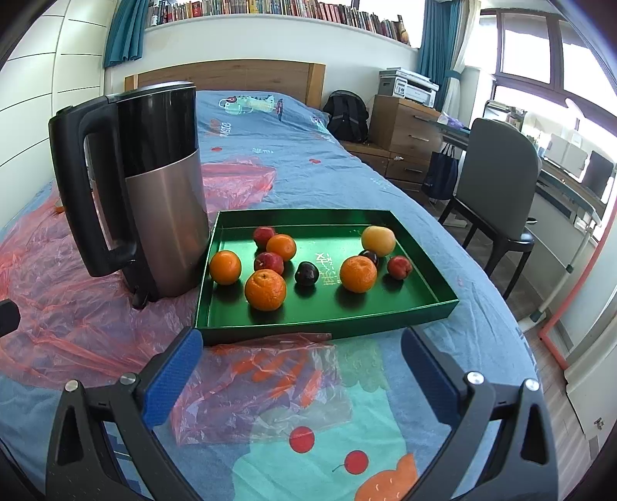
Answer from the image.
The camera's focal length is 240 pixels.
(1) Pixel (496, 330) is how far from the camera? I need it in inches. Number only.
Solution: 9.0
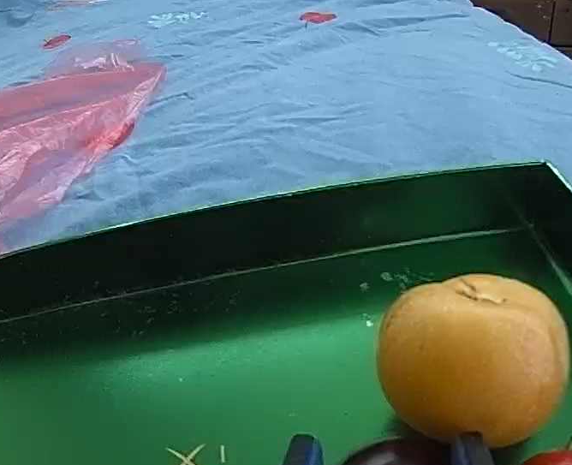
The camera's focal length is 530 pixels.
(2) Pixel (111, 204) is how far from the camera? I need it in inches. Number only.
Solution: 10.3
